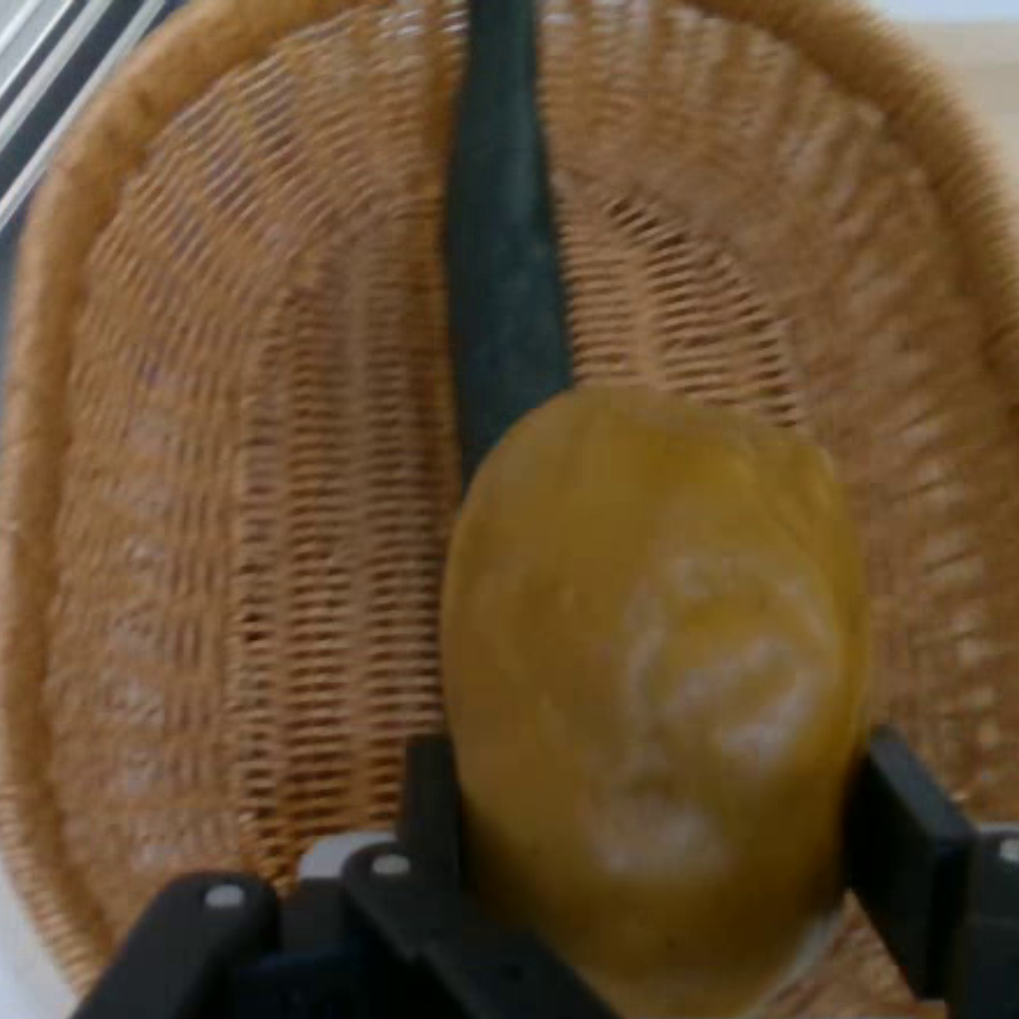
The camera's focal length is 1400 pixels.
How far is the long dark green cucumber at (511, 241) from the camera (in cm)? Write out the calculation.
True size: about 3.2 cm
Endpoints: (445, 248), (558, 237)
Apparent size = sqrt((558 - 445)^2 + (248 - 237)^2) = 114 px
Depth = focal length * true size / apparent size = 1400 * 3.2 / 114 = 39.3 cm
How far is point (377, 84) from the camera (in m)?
0.466
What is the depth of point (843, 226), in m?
0.420
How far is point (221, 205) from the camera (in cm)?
45.0
